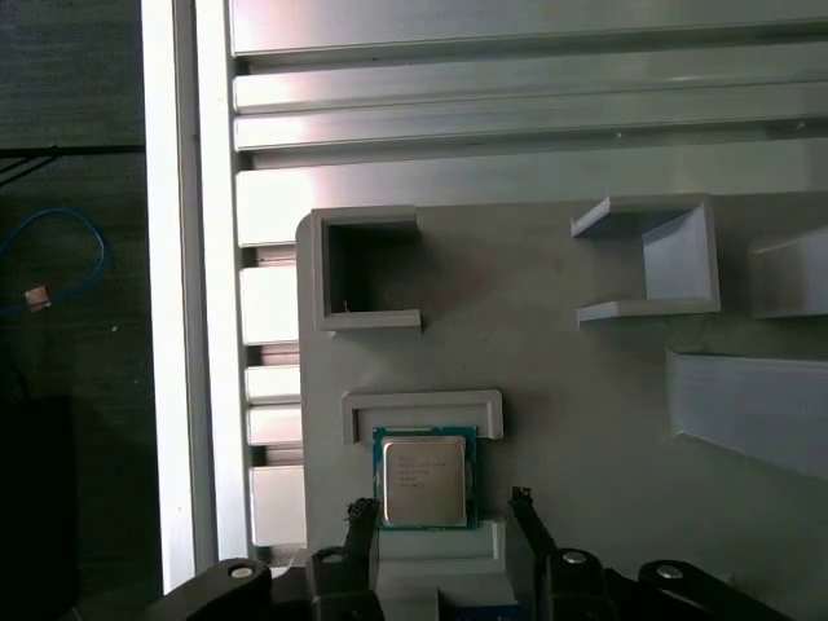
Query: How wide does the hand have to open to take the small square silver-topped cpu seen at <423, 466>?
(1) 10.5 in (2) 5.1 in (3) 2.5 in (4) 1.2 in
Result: 4
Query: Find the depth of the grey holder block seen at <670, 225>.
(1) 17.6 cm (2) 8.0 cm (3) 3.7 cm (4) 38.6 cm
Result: 1
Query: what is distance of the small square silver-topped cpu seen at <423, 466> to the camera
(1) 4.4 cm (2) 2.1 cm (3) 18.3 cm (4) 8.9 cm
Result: 3
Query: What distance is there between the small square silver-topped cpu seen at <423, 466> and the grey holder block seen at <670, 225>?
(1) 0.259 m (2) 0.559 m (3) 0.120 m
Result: 3
